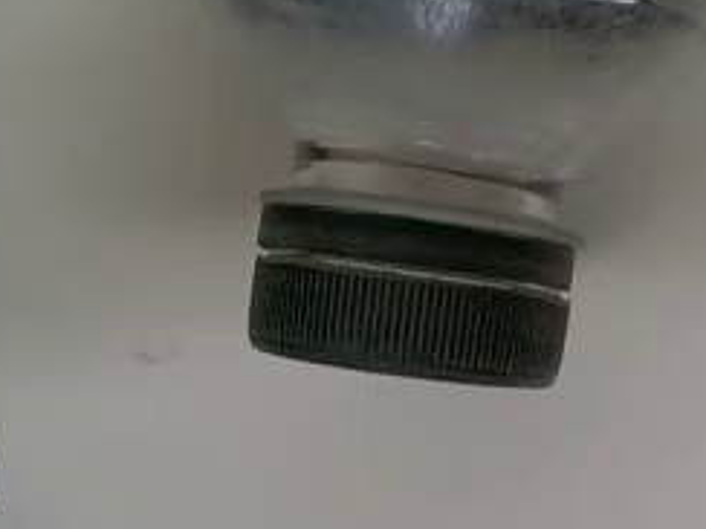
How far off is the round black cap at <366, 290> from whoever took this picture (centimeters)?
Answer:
12.9 centimeters.
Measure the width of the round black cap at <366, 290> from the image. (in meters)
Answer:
0.018 meters.
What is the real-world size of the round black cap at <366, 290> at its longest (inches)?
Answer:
1.5 inches.
